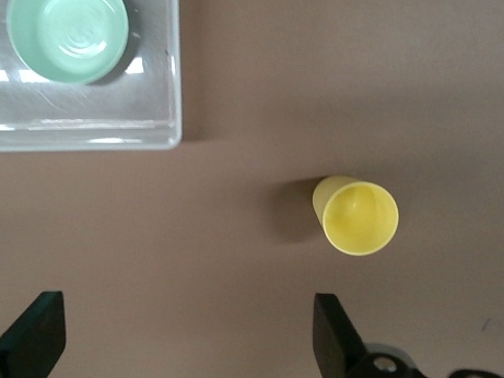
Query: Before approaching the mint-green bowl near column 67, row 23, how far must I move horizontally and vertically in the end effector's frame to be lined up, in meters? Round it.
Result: The gripper should go 0.15 meters left and 0.18 meters up.
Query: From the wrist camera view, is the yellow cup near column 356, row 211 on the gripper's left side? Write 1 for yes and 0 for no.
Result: 0
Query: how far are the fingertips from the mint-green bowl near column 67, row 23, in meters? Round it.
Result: The mint-green bowl near column 67, row 23 is 0.40 meters away.
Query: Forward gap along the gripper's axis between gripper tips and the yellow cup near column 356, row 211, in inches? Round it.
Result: Around 13 inches forward.
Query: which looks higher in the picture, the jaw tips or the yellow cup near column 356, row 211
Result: In the picture, the yellow cup near column 356, row 211 appears higher than the jaw tips.
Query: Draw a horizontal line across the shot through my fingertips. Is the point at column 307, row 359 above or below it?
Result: In the shot, the point at column 307, row 359 is below the fingertips.
